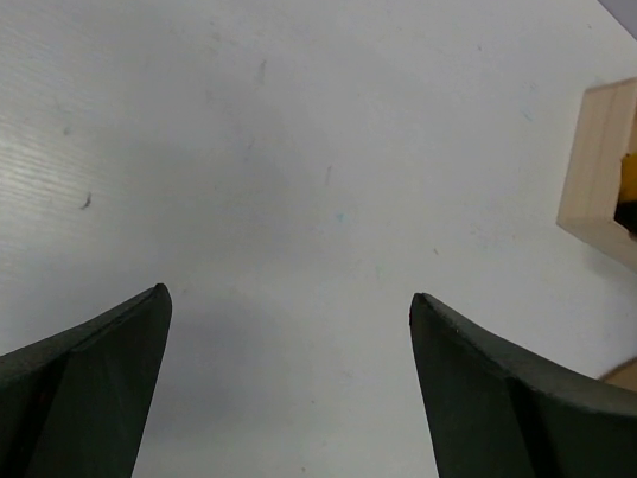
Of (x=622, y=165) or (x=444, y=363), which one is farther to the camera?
(x=622, y=165)

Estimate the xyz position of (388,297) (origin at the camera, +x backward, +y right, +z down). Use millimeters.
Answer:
(-380, 57, 48)

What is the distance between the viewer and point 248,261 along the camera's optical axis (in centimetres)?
31.6

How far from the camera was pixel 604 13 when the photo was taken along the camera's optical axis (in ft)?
1.743

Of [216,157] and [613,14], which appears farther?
[613,14]

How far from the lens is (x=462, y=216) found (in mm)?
422

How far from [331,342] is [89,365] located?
10.62 inches

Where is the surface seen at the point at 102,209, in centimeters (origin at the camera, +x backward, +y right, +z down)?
(-26.8, -12.6, -1.7)

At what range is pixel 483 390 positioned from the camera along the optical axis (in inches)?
3.48

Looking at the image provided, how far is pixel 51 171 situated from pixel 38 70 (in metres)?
0.055

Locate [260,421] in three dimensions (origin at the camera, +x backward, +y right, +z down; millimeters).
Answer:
(-323, -41, 129)

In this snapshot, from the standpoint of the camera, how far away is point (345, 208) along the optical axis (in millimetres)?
356

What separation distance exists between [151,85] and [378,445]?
319mm

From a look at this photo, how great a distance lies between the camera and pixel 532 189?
0.472 metres

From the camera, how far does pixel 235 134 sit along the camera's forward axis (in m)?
0.309

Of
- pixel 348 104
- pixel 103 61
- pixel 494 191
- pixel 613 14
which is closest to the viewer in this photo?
pixel 103 61

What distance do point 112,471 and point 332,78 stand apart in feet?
0.994

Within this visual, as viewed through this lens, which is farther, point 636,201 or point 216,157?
point 636,201

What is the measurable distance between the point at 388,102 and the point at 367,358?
0.675 ft

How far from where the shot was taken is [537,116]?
474 mm

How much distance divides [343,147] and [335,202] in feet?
0.138

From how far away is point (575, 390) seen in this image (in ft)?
0.241

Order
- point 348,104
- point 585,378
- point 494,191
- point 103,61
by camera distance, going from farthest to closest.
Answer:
point 494,191 > point 348,104 > point 103,61 > point 585,378
